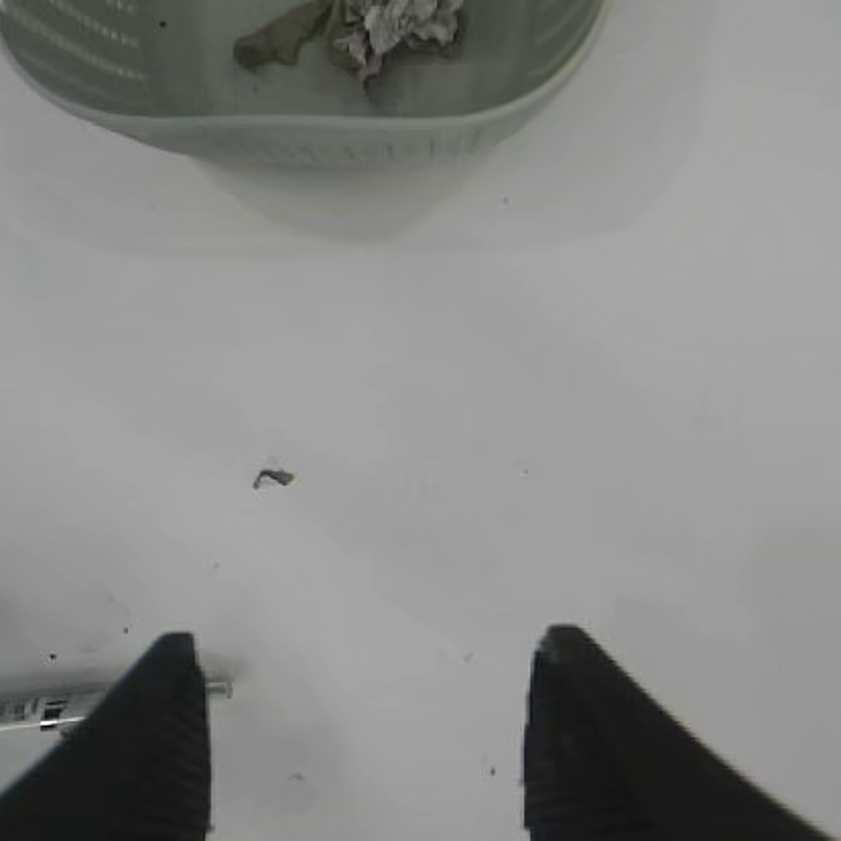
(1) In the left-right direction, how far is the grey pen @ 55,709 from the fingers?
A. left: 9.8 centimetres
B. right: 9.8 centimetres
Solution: A
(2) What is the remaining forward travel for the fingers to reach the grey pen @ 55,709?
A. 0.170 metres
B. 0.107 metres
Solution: A
